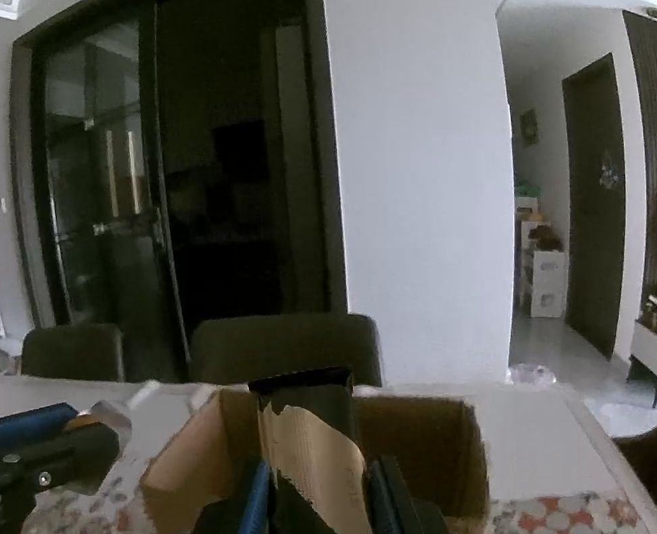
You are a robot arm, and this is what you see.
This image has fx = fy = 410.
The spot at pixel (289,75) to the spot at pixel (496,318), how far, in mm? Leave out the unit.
1205

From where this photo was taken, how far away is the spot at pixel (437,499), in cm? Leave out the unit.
33

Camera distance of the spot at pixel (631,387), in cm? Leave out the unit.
192

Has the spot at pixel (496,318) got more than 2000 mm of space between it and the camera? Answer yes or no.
No

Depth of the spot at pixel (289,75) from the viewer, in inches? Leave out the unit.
60

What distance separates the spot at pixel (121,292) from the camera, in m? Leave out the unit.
1.73

